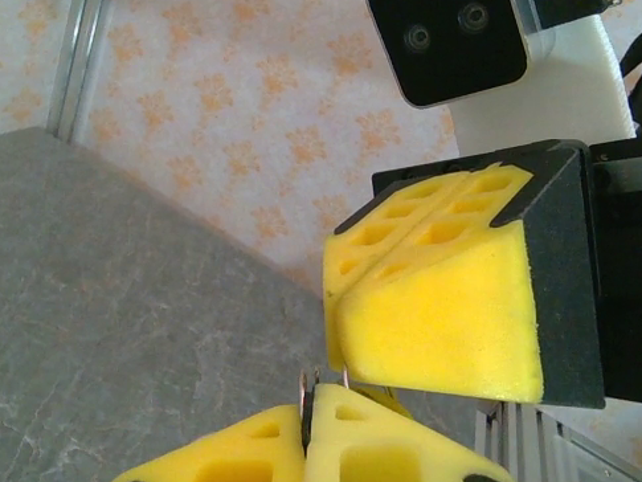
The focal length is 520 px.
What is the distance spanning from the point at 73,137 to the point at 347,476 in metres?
0.791

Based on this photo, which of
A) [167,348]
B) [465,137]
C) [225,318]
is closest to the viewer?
[465,137]

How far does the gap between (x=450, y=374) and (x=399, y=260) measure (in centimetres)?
2.3

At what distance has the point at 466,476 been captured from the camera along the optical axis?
0.064 m

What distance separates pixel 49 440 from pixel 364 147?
17.65 inches

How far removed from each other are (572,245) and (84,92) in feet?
2.457

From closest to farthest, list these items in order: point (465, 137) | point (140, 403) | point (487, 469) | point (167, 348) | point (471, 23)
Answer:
point (487, 469), point (471, 23), point (465, 137), point (140, 403), point (167, 348)

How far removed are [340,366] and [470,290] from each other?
0.091 ft

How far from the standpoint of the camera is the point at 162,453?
415 millimetres

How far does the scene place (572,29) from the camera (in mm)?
147

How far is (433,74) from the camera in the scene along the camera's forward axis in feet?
0.515

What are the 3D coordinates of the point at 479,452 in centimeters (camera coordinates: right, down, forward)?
(18.0, 23.9, 60.3)

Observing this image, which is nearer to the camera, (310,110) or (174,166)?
(310,110)

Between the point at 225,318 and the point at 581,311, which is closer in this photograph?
the point at 581,311

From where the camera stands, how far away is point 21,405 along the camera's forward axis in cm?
39.3

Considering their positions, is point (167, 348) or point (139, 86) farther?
point (139, 86)

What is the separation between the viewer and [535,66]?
15.6 centimetres

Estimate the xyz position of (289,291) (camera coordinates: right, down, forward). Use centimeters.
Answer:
(-4.1, 6.4, 66.6)

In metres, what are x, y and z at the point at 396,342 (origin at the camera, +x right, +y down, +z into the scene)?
(0.014, 0.018, 0.096)

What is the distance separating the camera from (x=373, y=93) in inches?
24.09

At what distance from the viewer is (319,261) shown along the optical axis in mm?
717

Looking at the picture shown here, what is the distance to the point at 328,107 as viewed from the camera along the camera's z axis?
63.4cm

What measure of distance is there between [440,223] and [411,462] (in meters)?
0.055
